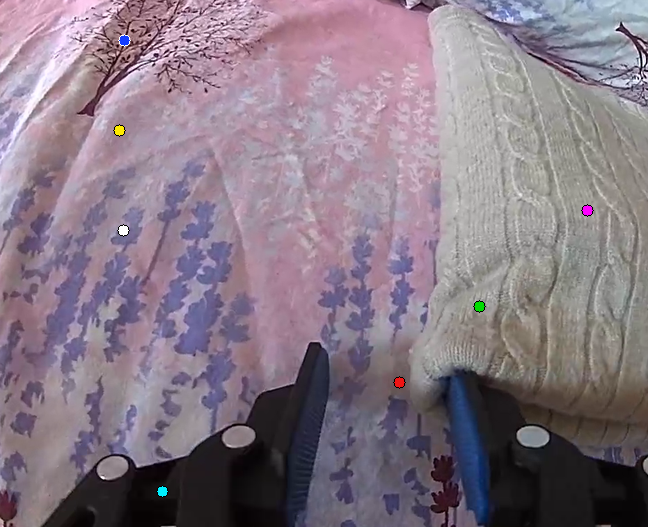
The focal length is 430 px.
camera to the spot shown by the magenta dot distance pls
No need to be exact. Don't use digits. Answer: Twelve centimetres.
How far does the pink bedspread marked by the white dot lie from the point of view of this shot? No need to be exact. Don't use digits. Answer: Thirteen centimetres.
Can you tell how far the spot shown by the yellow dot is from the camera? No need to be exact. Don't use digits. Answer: Fifteen centimetres.
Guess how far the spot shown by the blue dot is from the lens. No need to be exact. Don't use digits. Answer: Eighteen centimetres.
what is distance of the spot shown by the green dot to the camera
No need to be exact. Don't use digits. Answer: Ten centimetres.
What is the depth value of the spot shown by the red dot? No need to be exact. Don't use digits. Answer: Thirteen centimetres.
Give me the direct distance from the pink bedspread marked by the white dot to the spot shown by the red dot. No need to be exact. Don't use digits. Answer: Ten centimetres.
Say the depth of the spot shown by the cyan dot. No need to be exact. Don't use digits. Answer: Seven centimetres.
